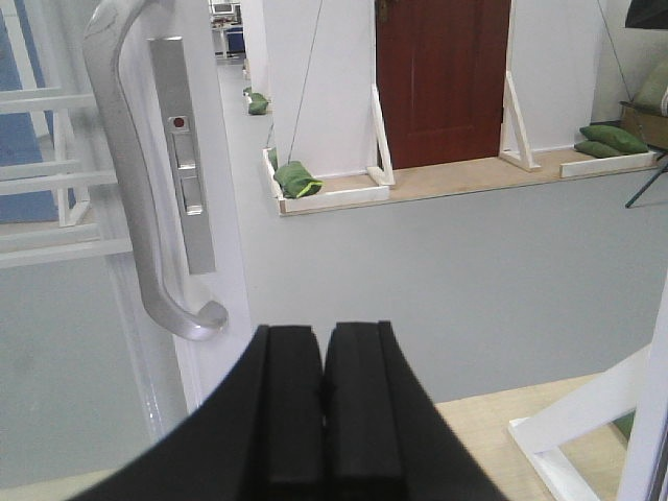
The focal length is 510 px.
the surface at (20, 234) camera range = 18.9 in
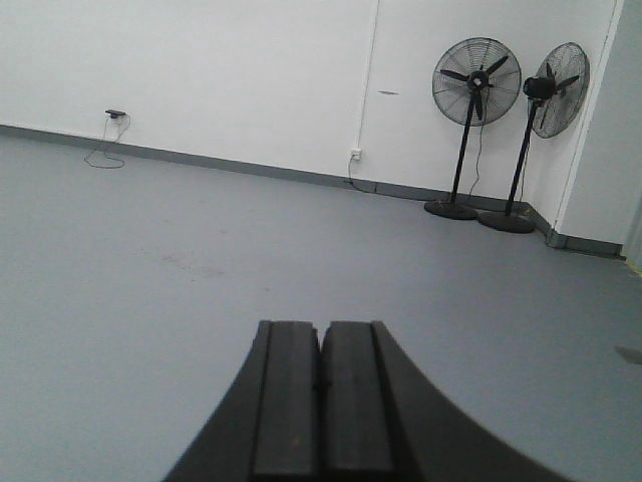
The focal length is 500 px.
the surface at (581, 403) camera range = 67.8 in
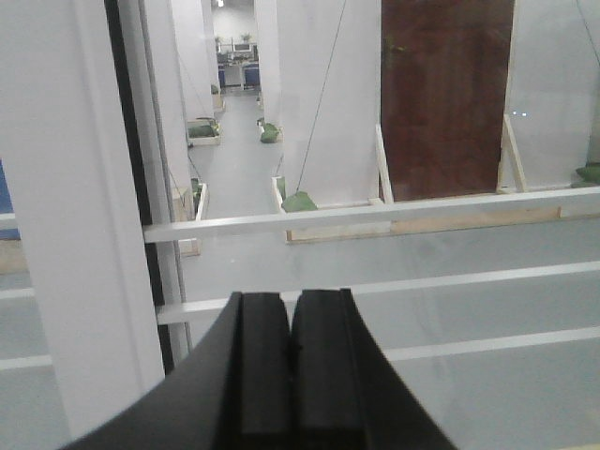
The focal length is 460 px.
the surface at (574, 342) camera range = 15.9 in
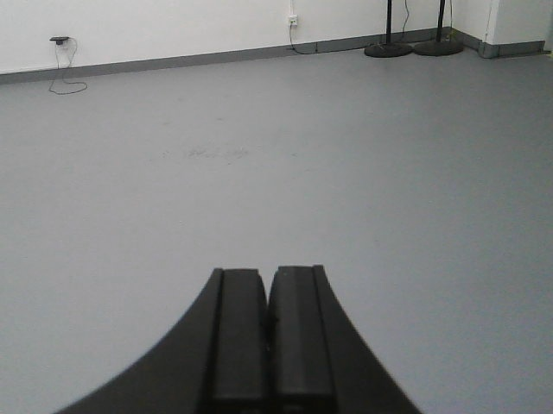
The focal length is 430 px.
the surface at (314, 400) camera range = 3.6 in
